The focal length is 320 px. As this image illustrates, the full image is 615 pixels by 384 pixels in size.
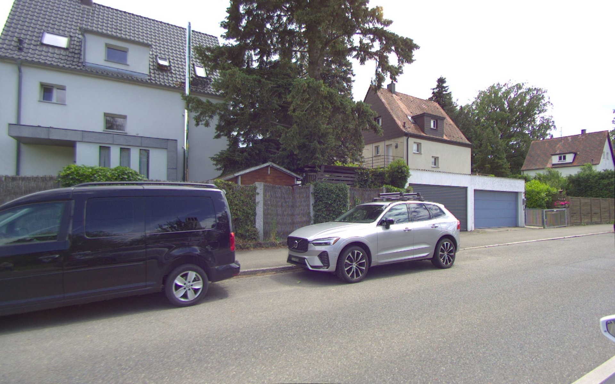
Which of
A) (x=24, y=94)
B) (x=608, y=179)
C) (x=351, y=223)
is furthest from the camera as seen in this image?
(x=608, y=179)

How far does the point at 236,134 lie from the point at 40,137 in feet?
26.6

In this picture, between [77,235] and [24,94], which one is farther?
[24,94]

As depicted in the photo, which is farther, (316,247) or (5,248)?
(316,247)

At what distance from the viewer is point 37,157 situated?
13.3 metres

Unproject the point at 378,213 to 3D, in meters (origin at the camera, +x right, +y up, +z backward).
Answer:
(1.52, -0.40, -6.97)

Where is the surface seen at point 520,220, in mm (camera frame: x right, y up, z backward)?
(13692, -1650, -20536)

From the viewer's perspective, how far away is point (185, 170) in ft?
53.8

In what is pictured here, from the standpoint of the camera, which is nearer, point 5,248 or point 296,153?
point 5,248

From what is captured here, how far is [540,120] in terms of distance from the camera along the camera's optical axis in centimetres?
5866

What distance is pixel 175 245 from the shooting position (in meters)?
4.81

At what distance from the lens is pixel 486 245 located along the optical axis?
1152 cm

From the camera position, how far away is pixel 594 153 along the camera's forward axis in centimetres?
4392

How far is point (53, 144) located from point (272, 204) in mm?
10569

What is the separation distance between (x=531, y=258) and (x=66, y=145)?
1797cm

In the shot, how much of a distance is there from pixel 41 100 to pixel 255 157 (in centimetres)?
935

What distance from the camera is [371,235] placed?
657 centimetres

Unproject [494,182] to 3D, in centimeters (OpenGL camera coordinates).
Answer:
(1097, 70, -1878)

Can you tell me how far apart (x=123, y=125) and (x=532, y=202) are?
26.1 meters

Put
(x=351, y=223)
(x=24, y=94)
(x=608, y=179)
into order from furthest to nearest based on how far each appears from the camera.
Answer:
(x=608, y=179) → (x=24, y=94) → (x=351, y=223)

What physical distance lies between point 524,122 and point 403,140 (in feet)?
157

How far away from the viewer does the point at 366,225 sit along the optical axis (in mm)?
6624

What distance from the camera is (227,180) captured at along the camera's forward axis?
32.1ft
